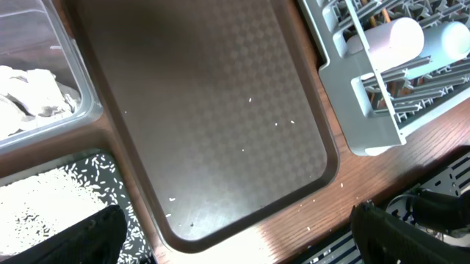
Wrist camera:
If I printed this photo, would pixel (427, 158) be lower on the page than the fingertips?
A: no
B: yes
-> A: no
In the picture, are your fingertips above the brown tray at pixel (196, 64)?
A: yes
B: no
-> B: no
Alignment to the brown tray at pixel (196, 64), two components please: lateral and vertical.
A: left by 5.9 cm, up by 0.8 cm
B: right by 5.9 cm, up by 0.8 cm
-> A: left by 5.9 cm, up by 0.8 cm
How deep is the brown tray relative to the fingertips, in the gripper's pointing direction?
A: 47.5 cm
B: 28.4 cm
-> B: 28.4 cm
